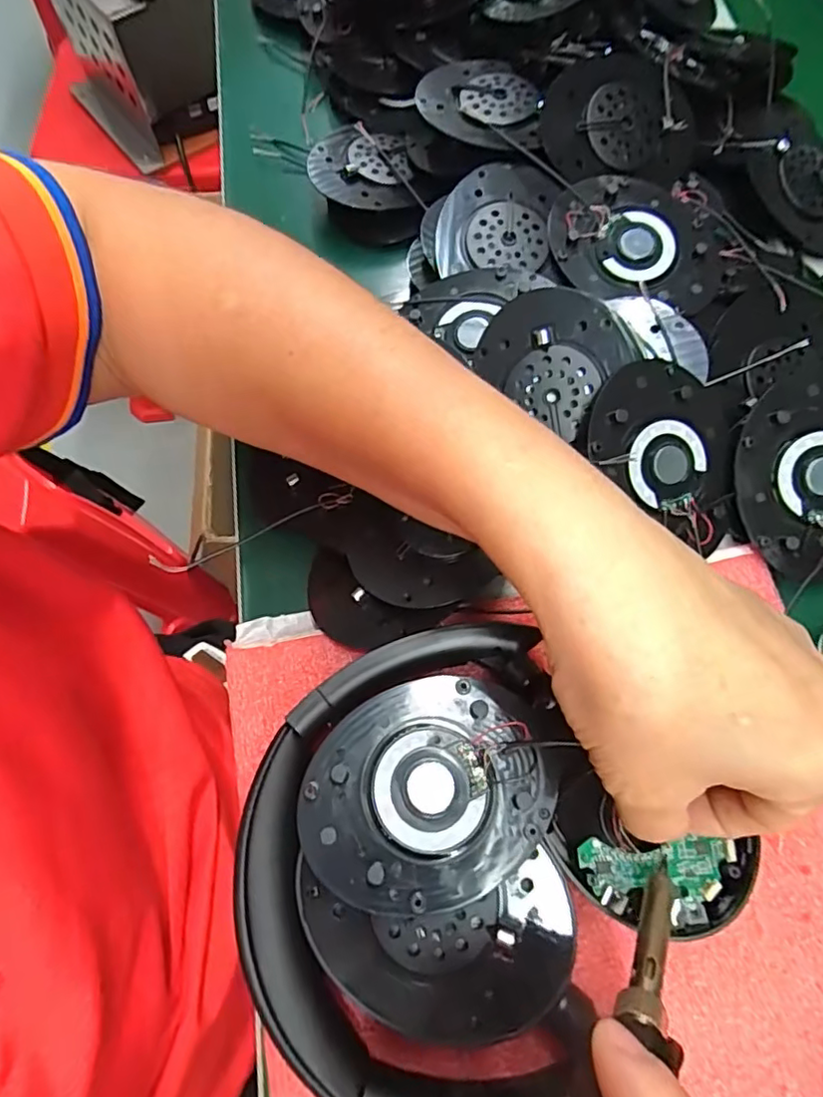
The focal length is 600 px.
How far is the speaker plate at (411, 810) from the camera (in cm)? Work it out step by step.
Edge pixels: (299, 794), (557, 794)
Actual size: about 8.8 cm
Size in the image = 557 - 299 = 258 px
Depth = focal length * actual size / size in the image = 600 * 8.8 / 258 = 20.5 cm
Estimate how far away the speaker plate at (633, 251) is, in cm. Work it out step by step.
Edge pixels: (549, 246), (718, 246)
Actual size: about 8.3 cm
Size in the image = 718 - 549 = 169 px
Depth = focal length * actual size / size in the image = 600 * 8.3 / 169 = 29.5 cm
